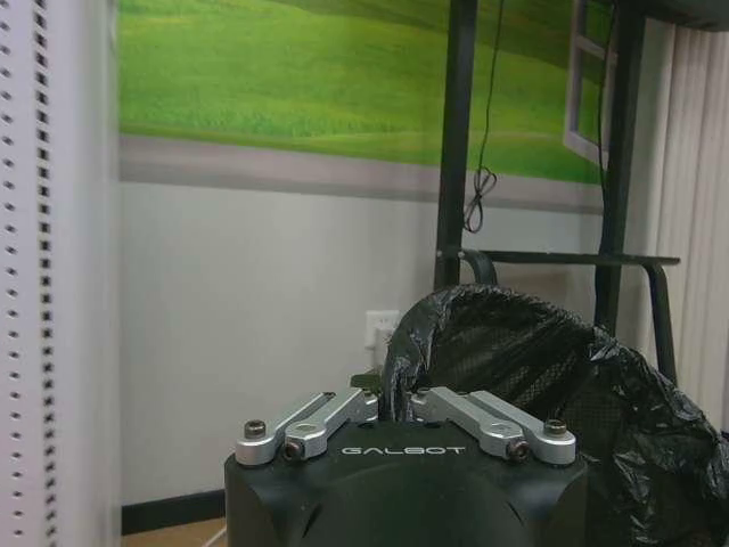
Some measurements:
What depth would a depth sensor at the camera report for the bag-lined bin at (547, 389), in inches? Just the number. 11.2
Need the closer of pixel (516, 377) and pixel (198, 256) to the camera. pixel (516, 377)
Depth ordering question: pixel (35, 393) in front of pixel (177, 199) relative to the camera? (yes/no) yes
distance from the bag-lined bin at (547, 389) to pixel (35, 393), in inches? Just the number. 15.0
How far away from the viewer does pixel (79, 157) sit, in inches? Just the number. 14.2
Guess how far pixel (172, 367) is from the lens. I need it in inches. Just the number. 34.7
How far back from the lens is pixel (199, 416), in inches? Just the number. 35.9
